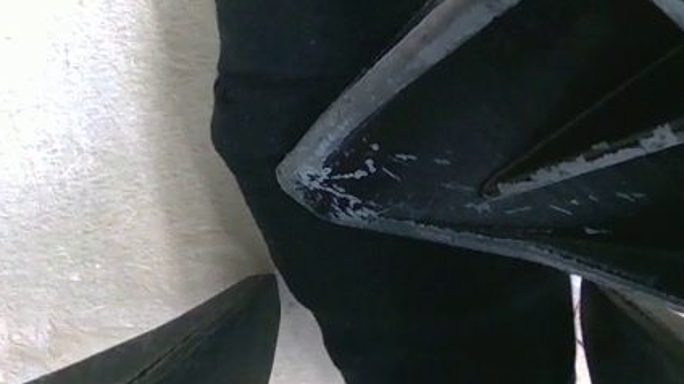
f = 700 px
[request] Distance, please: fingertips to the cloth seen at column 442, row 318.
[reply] Roughly 1.0 inches
